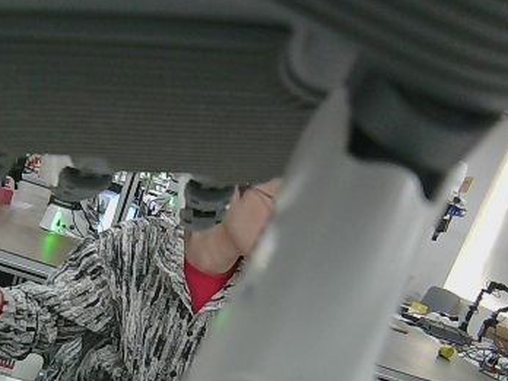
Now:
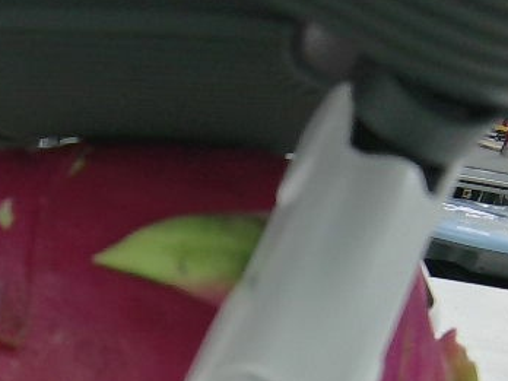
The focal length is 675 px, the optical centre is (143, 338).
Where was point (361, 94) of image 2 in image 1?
on the gripper
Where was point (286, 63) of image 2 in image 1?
on the gripper
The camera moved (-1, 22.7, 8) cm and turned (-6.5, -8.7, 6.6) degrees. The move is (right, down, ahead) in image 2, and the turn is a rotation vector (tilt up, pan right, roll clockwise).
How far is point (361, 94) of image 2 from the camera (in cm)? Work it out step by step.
Same point in image 1: it moves with the camera, so can't triangulate
Depth ≈ 6.8 cm
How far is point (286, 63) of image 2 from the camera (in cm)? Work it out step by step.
Same point in image 1: it moves with the camera, so can't triangulate
Depth ≈ 7.8 cm
